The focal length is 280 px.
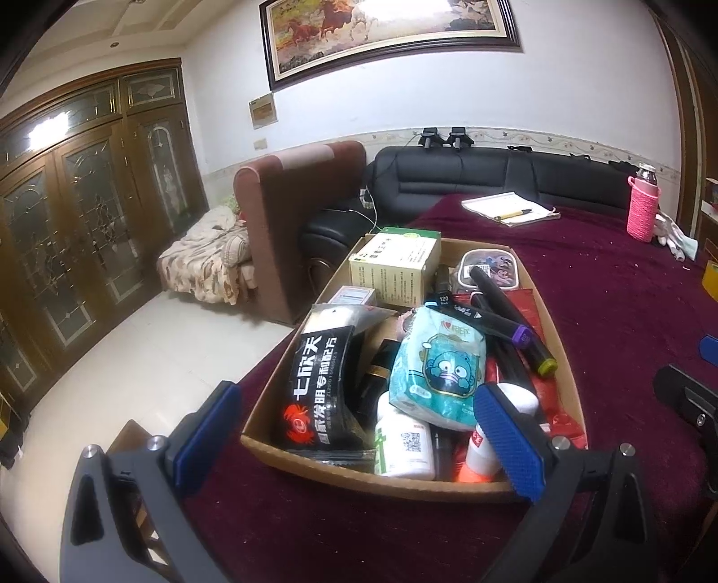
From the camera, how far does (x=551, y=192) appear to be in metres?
1.141

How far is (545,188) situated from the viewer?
1151 mm

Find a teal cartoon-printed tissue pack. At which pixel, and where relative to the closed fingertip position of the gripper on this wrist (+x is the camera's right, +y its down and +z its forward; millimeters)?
(438, 363), offset (49, 3, 31)

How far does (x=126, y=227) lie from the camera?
194.8 cm

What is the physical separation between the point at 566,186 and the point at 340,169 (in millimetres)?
1338

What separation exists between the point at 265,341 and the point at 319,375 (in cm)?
147.2

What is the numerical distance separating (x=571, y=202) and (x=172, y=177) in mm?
3511

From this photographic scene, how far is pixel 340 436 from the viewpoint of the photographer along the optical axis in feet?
0.477

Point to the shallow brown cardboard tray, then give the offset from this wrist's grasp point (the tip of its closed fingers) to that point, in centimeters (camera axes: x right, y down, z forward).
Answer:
[563, 359], offset (15.5, 0.9, 3.2)

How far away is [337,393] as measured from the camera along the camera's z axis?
0.152 meters

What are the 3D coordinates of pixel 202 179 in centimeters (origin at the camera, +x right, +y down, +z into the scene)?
(-184.1, -145.1, 264.7)

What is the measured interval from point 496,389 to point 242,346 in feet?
5.346

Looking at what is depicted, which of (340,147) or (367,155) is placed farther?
(367,155)

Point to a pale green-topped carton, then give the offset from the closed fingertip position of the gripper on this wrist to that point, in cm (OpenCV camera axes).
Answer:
[397, 265], offset (3.5, -6.7, 11.0)

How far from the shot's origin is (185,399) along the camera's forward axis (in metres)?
1.206

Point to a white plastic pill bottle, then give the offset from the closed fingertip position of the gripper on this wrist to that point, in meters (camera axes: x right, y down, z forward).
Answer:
(404, 442), offset (0.026, 0.043, 0.006)

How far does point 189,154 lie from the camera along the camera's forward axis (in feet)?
7.793

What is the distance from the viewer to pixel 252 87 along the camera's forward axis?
178.7 cm

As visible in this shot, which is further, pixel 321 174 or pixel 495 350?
pixel 321 174

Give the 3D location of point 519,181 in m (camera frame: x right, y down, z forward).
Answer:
(0.876, -0.651, 1.206)

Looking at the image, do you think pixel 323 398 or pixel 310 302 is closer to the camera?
pixel 323 398
